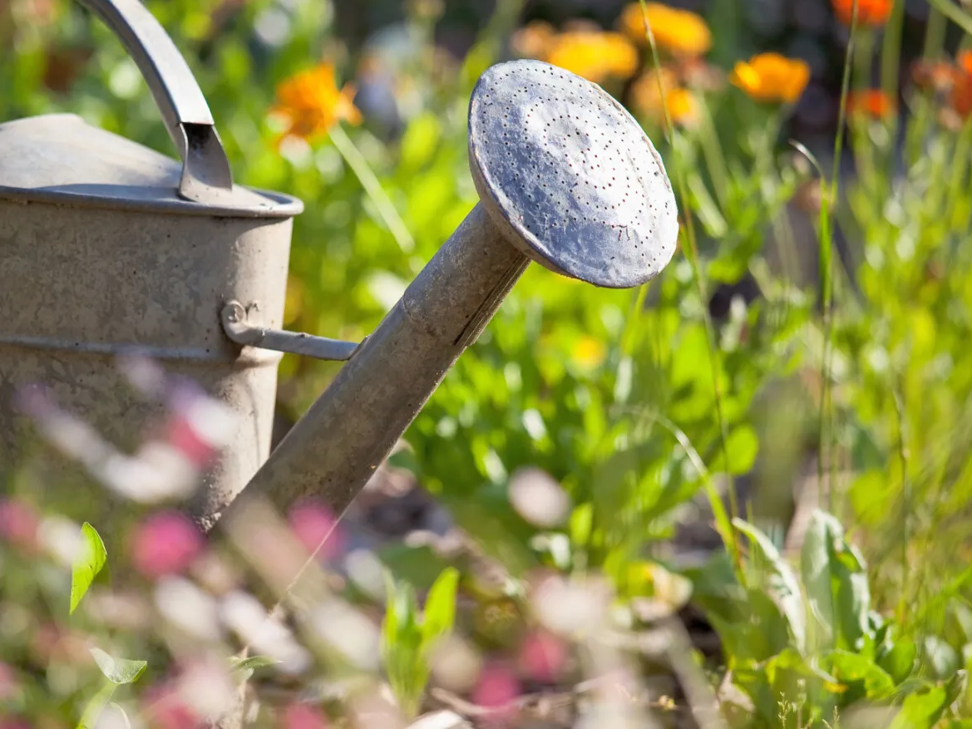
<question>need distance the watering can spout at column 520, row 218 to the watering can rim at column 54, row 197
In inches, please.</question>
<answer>Approximately 8.0 inches.</answer>
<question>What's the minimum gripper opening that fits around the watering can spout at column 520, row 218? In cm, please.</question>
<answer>The watering can spout at column 520, row 218: about 7.8 centimetres.</answer>
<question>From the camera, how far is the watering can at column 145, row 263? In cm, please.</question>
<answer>Close to 87.0 centimetres.</answer>
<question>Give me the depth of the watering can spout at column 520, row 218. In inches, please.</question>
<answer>That's 31.0 inches.</answer>
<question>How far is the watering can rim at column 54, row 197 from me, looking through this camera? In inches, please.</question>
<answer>About 33.7 inches from the camera.</answer>
